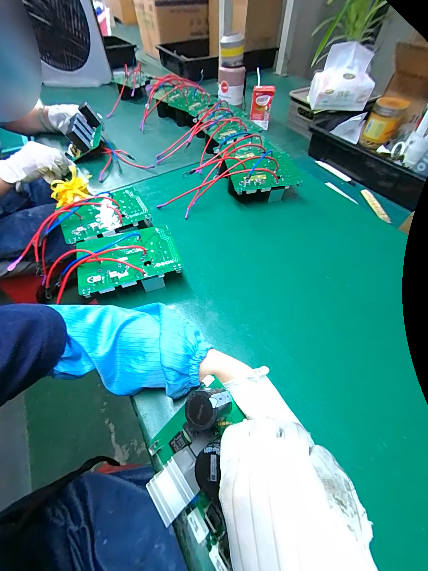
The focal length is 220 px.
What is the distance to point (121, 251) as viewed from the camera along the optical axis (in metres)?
0.367

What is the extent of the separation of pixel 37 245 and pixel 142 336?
0.281m

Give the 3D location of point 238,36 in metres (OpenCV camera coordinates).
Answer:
(0.076, -0.770, 0.679)

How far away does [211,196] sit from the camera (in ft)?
1.761

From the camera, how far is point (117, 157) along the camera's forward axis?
2.168ft

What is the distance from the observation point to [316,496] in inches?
4.72

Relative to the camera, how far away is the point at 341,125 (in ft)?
2.132

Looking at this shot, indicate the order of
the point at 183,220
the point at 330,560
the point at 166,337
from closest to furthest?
the point at 330,560, the point at 166,337, the point at 183,220

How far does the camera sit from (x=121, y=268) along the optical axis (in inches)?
13.60

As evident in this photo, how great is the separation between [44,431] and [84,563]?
0.818m

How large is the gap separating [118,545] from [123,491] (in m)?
0.054

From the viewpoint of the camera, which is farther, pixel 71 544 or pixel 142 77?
pixel 142 77

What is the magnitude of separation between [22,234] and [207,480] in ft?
2.433

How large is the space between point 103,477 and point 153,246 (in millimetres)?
386

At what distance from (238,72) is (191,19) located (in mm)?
978

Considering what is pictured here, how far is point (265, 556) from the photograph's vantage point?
10.9 cm

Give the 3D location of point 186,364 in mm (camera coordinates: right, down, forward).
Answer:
(-31, 90, 249)

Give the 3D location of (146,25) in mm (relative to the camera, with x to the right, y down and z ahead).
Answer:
(-484, -1868, 1577)

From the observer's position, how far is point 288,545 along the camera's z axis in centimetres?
10.9

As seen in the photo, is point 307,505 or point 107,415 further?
point 107,415

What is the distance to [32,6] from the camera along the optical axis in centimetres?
107.1

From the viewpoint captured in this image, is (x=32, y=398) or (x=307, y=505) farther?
(x=32, y=398)

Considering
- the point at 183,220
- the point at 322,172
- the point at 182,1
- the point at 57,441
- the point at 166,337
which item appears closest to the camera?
the point at 166,337
